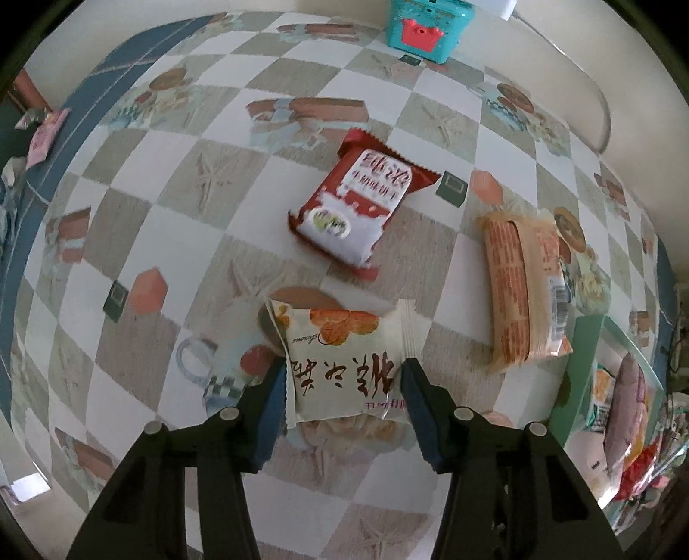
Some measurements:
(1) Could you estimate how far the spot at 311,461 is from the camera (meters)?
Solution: 0.127
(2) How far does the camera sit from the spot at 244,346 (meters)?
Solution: 0.134
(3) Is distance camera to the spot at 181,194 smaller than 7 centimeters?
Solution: no
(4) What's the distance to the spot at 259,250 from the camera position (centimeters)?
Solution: 14.2
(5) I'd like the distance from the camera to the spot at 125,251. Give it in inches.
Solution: 5.3
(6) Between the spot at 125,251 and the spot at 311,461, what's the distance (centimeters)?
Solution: 18.0
